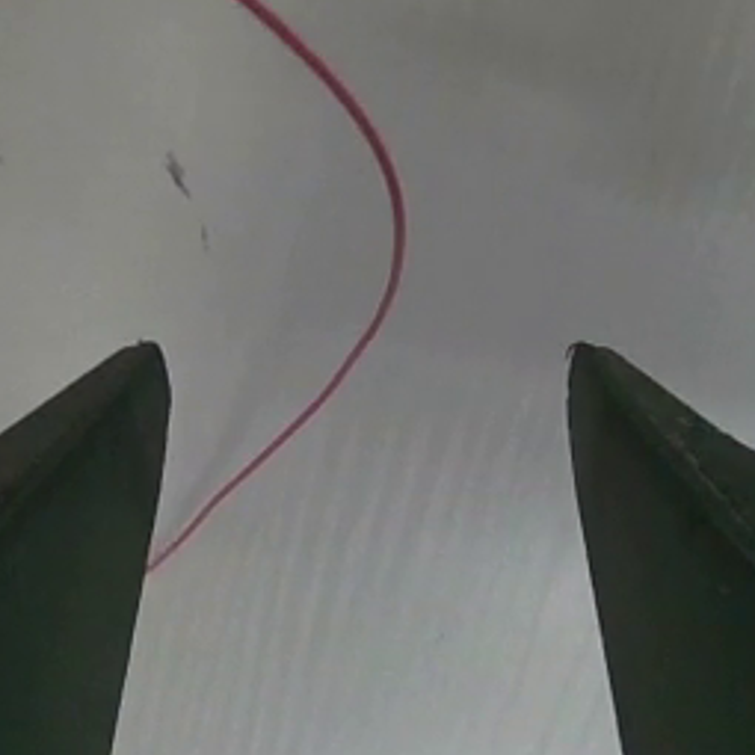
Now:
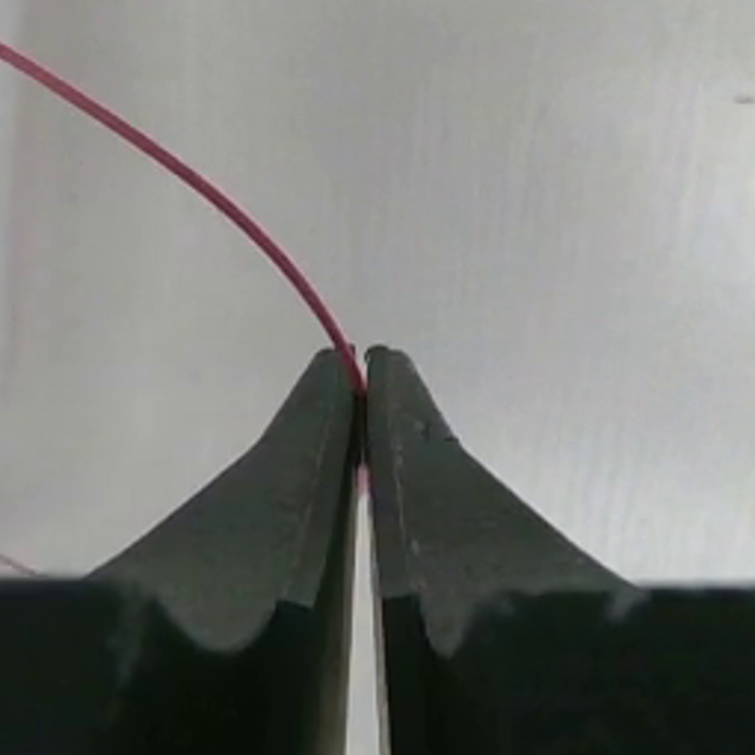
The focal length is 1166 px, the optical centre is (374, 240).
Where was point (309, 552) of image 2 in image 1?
on the gripper
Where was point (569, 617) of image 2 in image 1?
on the gripper
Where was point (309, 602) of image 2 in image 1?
on the gripper
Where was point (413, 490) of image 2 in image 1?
on the gripper
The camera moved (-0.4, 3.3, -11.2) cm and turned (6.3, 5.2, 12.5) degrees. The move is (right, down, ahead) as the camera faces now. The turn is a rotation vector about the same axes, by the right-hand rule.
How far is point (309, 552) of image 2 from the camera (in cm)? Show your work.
Same point in image 1: it moves with the camera, so can't triangulate
Depth ≈ 8.3 cm
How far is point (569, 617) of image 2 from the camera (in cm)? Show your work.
Same point in image 1: it moves with the camera, so can't triangulate
Depth ≈ 3.3 cm
